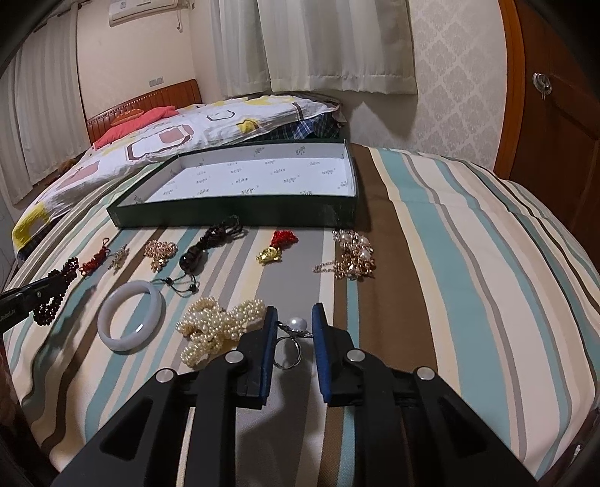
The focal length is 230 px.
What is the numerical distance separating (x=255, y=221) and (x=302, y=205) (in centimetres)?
5.1

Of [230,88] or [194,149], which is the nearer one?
[194,149]

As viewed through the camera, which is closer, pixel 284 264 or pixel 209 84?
pixel 284 264

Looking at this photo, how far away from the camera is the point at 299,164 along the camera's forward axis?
1.146 feet

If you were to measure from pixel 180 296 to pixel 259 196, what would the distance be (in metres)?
0.112

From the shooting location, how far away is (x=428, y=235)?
19.9cm

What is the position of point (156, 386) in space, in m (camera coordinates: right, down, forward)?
(-0.044, 0.042, 0.056)

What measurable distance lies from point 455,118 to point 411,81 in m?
0.205

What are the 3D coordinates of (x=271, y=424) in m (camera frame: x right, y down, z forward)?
(-0.011, 0.089, 0.098)

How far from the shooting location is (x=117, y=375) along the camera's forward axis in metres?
0.114

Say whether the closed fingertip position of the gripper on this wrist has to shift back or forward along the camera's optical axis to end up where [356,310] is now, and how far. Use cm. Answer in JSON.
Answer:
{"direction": "forward", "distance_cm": 2.0}

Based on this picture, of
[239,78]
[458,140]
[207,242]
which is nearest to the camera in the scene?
[207,242]

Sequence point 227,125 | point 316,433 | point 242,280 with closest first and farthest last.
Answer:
point 316,433 → point 242,280 → point 227,125

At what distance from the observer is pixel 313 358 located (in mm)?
126

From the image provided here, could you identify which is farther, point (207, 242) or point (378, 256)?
point (207, 242)

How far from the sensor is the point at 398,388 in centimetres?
6.1

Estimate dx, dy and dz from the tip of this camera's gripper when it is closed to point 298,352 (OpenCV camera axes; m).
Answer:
(0.002, 0.021, 0.001)

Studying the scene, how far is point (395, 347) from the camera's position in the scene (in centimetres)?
12.5

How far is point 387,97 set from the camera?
695mm

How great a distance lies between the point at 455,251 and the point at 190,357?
9.25 inches

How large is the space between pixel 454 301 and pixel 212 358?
0.177 m

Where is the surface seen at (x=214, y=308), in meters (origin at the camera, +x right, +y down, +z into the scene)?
(-0.055, 0.036, 0.152)

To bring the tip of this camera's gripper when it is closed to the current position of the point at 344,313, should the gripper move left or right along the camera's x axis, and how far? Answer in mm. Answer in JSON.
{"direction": "right", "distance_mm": 33}

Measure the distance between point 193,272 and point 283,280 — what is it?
0.081 m

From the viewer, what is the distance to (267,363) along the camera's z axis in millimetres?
76

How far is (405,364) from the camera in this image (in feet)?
0.376

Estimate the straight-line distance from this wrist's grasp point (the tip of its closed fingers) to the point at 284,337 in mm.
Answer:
17
